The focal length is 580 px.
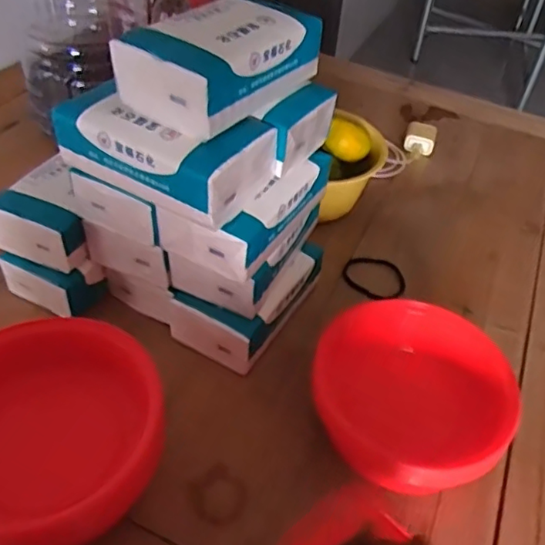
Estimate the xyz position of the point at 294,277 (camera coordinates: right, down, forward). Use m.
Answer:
(0.023, 0.004, 0.588)

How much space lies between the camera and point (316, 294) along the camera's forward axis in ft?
2.140

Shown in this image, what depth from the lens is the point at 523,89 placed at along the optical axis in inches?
98.48

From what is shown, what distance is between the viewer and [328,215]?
28.28 inches

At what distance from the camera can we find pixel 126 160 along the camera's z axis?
1.462 ft

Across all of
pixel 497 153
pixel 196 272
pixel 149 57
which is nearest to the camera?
pixel 149 57

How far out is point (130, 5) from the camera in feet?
2.469

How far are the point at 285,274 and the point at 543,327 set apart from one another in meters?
0.299

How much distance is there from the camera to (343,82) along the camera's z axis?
3.348 ft

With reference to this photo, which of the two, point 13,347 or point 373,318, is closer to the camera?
point 13,347

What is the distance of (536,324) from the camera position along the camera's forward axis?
25.11 inches

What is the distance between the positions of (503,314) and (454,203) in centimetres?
21.2

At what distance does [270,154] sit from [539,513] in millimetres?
371

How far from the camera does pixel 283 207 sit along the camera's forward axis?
489 mm

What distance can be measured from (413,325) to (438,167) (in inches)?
16.51

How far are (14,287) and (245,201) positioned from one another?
0.976 feet

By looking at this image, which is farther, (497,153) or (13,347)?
(497,153)

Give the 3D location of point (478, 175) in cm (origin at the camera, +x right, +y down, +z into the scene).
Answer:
(30.7, -14.5, 84.7)

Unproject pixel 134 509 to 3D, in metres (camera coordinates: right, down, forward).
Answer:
(-0.109, 0.188, 0.474)

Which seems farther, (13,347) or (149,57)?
(13,347)

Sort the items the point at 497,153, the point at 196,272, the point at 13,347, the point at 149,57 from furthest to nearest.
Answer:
the point at 497,153, the point at 196,272, the point at 13,347, the point at 149,57

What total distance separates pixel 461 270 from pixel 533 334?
111mm

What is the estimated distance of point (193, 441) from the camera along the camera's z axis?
20.27 inches
